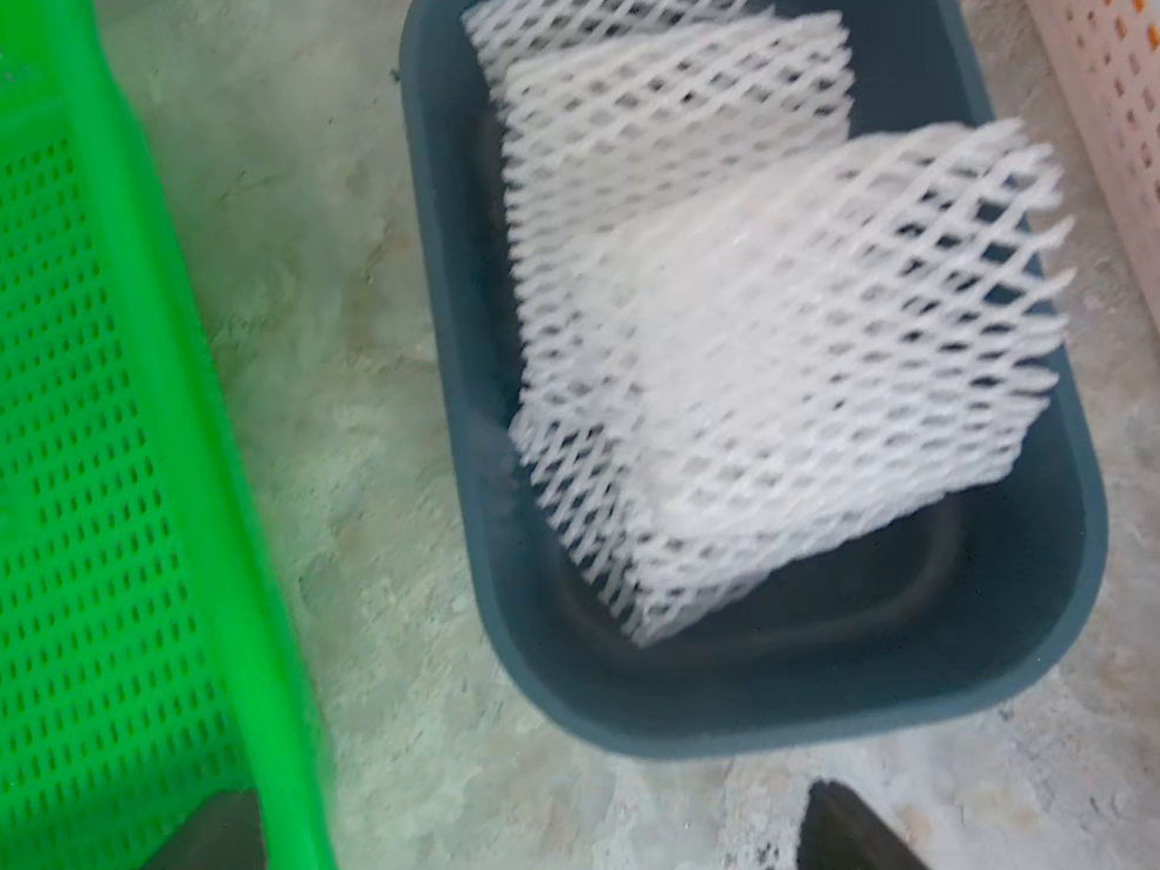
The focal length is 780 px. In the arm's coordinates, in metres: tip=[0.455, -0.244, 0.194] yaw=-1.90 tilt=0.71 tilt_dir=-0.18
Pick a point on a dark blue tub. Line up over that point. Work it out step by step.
Dark blue tub: at (778, 716)
Spot straight below the gripper: (601, 655)
Error right in the image: about 0.047 m
Error up in the image: about -0.010 m
Image right, in the arm's axes = (cos(yaw), sin(yaw)) = (cos(-1.90), sin(-1.90)) = (-0.323, -0.946)
Image up, in the arm's axes = (-sin(yaw), cos(yaw)) = (0.946, -0.323)
Move = error right * image right + error up * image up = 0.047 * (-0.323, -0.946) + (-0.010) * (0.946, -0.323) = (-0.025, -0.041) m
Target = tip + move = (0.455, -0.244) + (-0.025, -0.041) = (0.430, -0.285) m
Distance to move = sqrt((-0.025)^2 + (-0.041)^2) = 0.048 m
Lined up before moving (within 0.02 m)? 0.048 >= 0.02, so no
